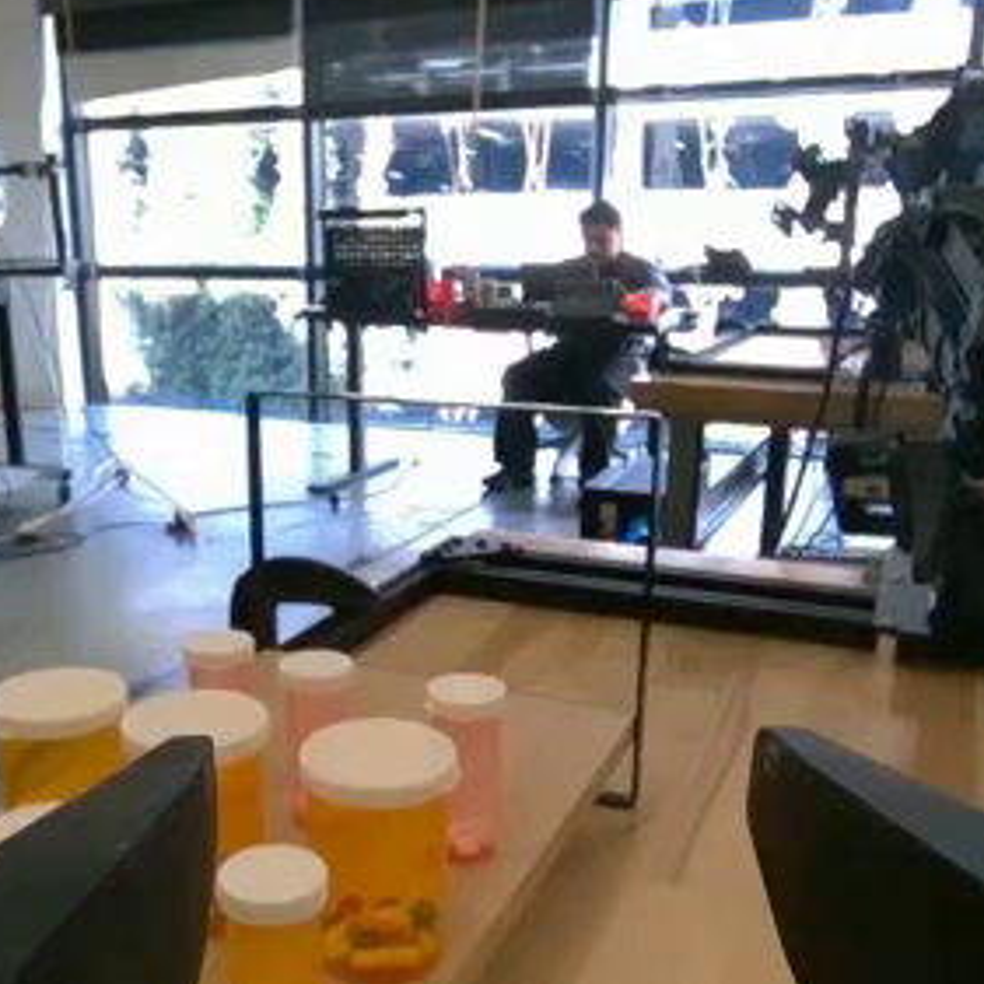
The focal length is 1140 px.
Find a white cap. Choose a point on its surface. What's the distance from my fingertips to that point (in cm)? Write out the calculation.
Where the fingertips would meet: at (484, 784), depth: about 11.0 cm
White cap: at (379, 765), depth: about 32.5 cm
Forward = object depth - fingertip depth = 32.5 - 11.0 = 21.5 cm
Right of the fingertips: about -1.0 cm
Down from the fingertips: about 3.2 cm
Total distance = sqrt(forward^2 + right^2 + down^2) = sqrt(21.5^2 + (-1.0)^2 + 3.2^2) = 21.8 cm
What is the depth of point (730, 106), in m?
3.593
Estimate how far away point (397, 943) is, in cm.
33.6
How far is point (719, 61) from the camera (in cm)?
358.0
